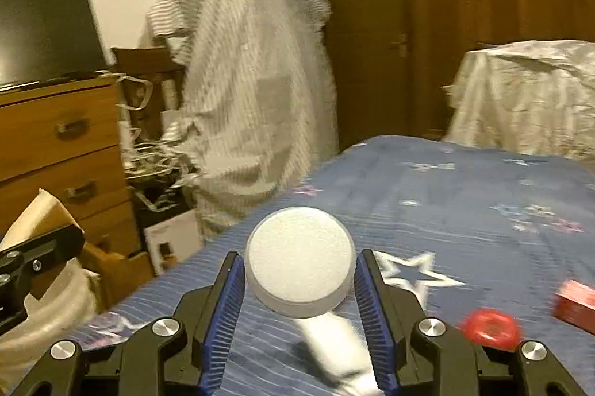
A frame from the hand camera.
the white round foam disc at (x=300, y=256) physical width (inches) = 1.4
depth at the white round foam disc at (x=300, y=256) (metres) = 0.114
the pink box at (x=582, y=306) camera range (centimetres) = 30.8
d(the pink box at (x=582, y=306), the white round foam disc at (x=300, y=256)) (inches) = 16.6
